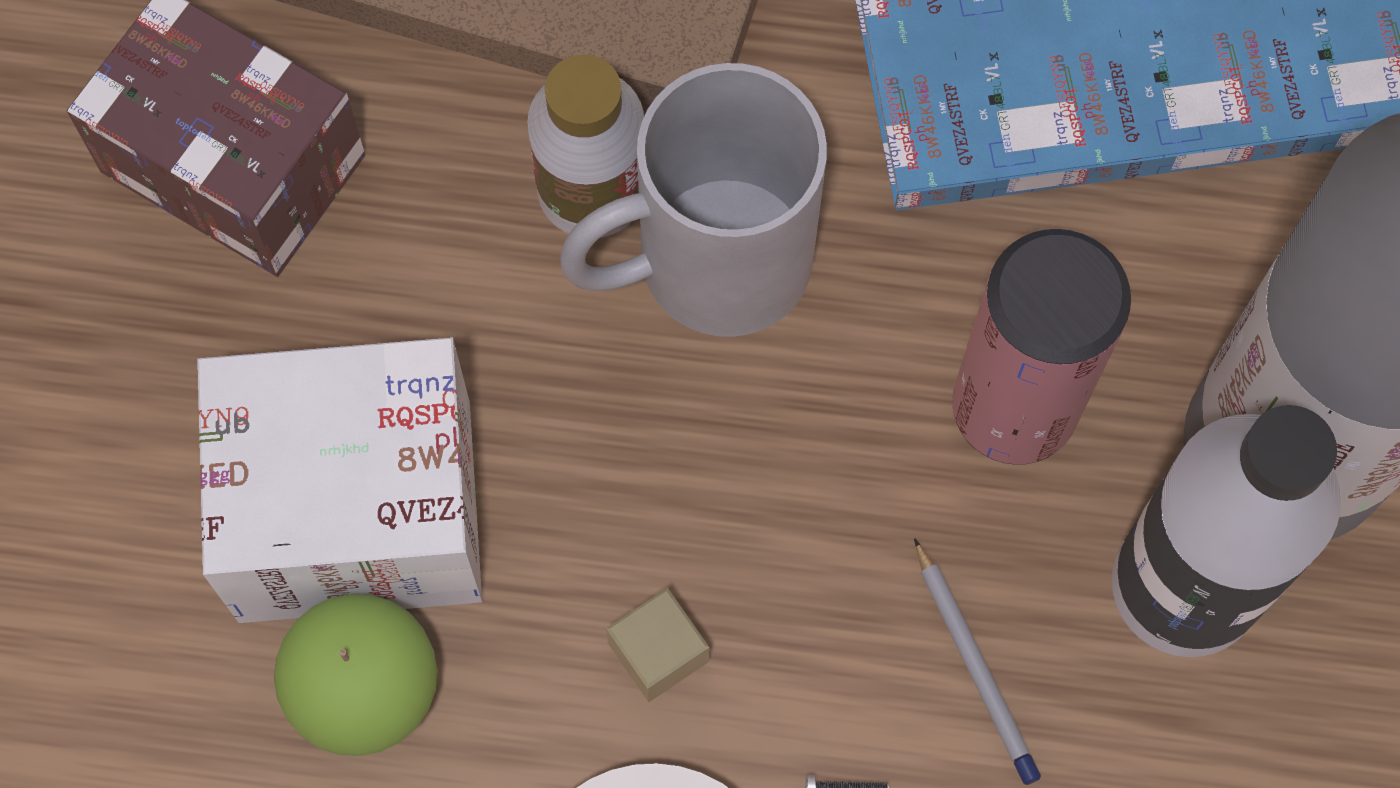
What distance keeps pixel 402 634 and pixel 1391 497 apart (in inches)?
16.11

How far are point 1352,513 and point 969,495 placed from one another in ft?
0.50

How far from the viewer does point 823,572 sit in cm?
100.7

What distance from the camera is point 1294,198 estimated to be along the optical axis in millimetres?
1061

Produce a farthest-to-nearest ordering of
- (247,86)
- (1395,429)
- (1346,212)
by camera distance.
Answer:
(247,86)
(1395,429)
(1346,212)

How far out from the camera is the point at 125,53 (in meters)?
1.01

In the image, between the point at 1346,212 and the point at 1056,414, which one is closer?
the point at 1346,212

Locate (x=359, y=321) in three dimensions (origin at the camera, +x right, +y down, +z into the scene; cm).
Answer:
(-14.4, -3.1, 104.1)

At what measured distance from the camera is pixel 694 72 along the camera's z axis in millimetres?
956

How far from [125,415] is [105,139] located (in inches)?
4.51

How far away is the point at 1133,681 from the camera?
99.3 cm

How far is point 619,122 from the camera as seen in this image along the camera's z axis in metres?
0.98

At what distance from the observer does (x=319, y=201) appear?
104.3 centimetres

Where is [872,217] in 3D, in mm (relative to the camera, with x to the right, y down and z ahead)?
(74, -76, 1057)

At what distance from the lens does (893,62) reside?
3.478 ft

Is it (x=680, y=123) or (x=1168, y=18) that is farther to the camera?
(x=1168, y=18)

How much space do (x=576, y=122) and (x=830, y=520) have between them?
195 millimetres
